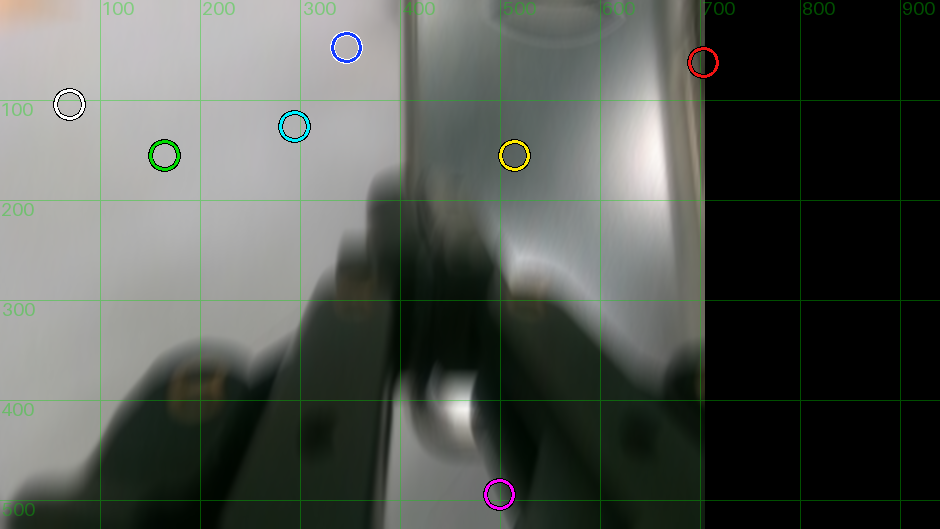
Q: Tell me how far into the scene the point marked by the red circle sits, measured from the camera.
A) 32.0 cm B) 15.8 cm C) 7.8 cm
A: B)
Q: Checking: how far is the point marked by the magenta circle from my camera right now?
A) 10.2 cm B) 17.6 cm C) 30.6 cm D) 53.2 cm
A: B)
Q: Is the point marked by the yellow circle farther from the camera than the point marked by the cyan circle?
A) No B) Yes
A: A)
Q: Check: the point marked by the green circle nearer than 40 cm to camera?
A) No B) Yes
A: B)
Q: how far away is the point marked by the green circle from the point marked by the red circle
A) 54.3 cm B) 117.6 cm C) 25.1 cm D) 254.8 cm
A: C)
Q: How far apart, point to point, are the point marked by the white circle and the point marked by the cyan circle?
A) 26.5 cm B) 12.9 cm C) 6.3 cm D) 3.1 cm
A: B)
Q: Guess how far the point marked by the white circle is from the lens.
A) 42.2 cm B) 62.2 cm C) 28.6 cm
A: C)
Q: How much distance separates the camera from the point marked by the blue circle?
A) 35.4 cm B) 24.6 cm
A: A)
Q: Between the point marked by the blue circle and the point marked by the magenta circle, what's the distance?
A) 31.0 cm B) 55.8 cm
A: A)
